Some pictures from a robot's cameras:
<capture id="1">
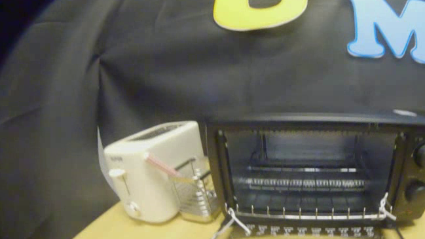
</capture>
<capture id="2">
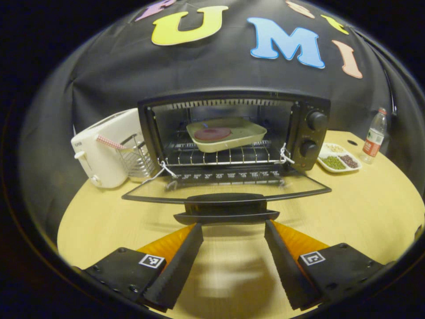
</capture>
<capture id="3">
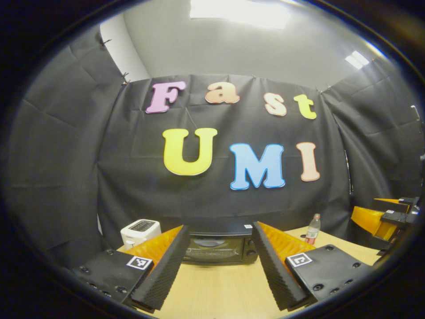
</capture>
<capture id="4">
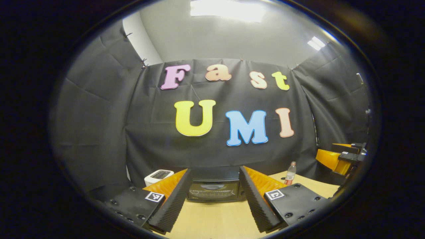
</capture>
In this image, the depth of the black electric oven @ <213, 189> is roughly 44.8 centimetres.
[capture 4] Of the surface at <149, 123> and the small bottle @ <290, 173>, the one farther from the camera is the surface at <149, 123>.
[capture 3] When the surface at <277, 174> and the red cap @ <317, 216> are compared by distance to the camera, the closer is the red cap @ <317, 216>.
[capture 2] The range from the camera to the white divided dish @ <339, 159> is 28.9 centimetres.
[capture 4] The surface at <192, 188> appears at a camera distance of 45.3 centimetres.
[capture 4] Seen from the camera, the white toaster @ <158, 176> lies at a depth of 50.6 centimetres.
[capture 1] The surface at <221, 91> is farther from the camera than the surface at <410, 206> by 46.0 centimetres.
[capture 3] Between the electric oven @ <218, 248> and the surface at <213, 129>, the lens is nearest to the electric oven @ <218, 248>.
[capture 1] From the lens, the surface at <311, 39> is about 52.3 centimetres away.
